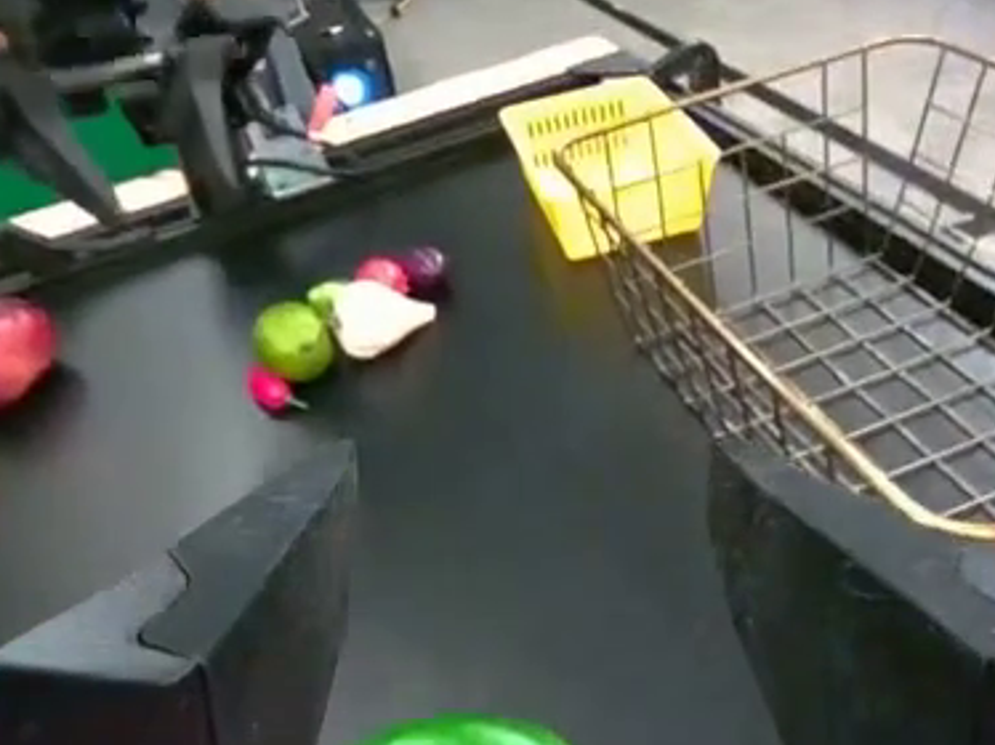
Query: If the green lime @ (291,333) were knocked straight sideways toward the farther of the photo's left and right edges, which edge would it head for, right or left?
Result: right
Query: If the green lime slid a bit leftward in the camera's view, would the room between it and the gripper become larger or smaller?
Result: larger
